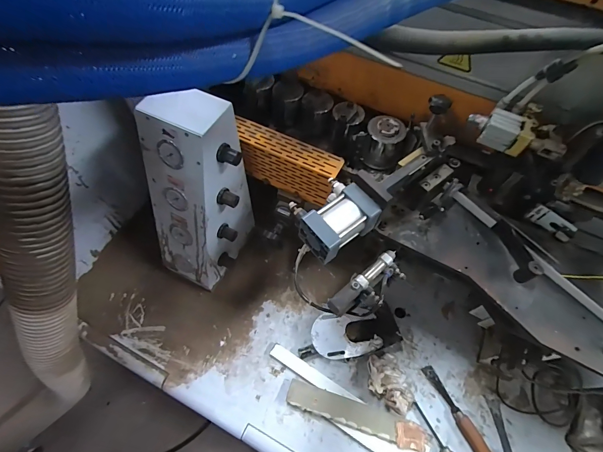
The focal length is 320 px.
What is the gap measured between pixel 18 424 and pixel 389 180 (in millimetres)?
1479

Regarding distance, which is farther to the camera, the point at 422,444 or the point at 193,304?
the point at 193,304

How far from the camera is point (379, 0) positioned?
28.0 cm

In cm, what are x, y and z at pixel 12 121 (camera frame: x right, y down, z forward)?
(-35.3, -12.7, 39.3)

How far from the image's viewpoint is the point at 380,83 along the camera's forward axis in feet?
2.110

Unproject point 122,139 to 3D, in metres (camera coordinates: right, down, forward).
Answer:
(-0.449, -0.217, 0.805)

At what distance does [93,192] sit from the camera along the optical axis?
784mm

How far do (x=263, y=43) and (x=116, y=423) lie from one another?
1418mm

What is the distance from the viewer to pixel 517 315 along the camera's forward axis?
1.769 ft

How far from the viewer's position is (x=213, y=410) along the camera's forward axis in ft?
2.450

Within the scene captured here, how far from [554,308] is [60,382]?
1.095 m

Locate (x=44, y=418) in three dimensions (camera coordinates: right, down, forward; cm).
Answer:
(-90.3, 67.5, 112.9)

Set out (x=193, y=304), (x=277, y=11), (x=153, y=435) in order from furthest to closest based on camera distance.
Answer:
1. (x=153, y=435)
2. (x=193, y=304)
3. (x=277, y=11)

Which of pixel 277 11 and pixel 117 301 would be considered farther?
pixel 117 301

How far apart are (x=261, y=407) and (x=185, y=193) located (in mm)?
512

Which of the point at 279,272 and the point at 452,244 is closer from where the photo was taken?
the point at 452,244

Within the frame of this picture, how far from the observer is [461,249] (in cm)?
60.4

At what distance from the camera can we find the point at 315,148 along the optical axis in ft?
2.225

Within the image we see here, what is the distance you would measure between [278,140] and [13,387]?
1424 mm

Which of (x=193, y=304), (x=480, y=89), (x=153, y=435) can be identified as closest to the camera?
(x=480, y=89)

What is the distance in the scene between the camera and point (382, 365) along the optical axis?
0.750 m

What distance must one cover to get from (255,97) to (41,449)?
1.393 meters

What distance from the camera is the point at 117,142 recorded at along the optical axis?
2.605 ft
